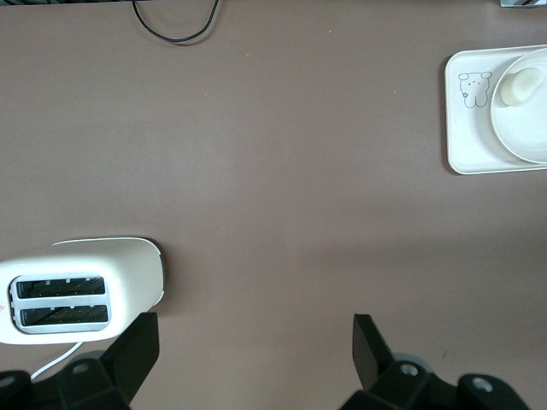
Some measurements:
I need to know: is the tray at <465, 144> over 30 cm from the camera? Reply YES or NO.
YES
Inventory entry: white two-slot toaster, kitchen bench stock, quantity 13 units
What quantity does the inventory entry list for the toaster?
13 units
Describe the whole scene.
A plain grey-brown tabletop is seen from above, with a white two-slot toaster at the lower left and a white tray holding a round white dish at the upper right. Black gripper parts reach in from the bottom edge, and a dark cable loops in at the top. Most of the middle of the table is bare.
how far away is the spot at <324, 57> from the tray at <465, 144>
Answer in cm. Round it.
Around 31 cm
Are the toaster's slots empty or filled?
The toaster's slots look empty.
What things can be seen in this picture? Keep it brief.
Toaster, tray, white dish, small white object, cables, black gripper parts
